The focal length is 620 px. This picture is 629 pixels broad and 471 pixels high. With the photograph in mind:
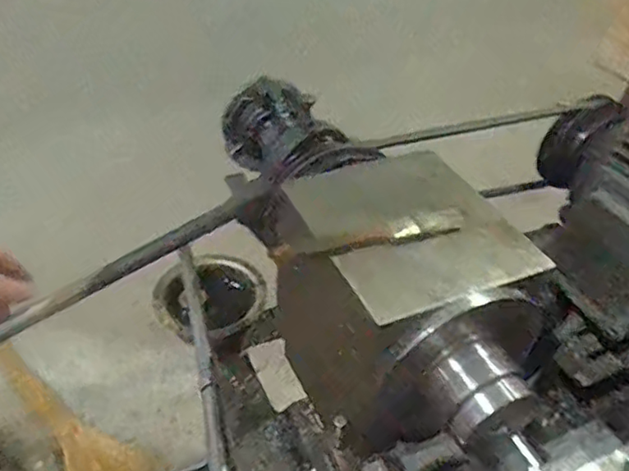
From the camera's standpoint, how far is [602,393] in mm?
691

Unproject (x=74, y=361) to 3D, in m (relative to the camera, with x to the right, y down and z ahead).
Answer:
(-0.615, 0.323, 1.584)

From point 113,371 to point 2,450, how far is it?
0.979 ft

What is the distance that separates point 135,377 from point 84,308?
0.728ft

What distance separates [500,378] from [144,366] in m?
1.320

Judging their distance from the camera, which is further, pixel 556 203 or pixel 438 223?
pixel 556 203

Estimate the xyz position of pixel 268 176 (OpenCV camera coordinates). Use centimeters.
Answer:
(-4.9, -6.2, 64.8)

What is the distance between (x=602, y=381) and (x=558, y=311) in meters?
0.090

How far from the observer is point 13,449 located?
4.767ft

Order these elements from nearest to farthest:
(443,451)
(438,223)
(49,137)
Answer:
(438,223)
(443,451)
(49,137)

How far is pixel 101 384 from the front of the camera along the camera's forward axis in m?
1.570

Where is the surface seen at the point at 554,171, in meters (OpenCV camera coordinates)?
(0.310, -0.083, 0.797)

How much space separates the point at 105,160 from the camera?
4.226 ft

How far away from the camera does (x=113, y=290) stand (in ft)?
5.366

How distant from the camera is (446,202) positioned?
1.710ft

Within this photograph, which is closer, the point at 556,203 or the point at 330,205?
the point at 330,205

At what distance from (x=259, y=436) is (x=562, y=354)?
357 mm

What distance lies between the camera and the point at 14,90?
0.962 metres

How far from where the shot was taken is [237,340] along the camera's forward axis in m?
0.760

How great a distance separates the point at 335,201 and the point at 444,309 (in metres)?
0.138

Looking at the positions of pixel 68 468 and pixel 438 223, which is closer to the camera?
pixel 438 223

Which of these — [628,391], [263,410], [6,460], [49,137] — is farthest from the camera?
[6,460]

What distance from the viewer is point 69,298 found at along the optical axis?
55.4 centimetres
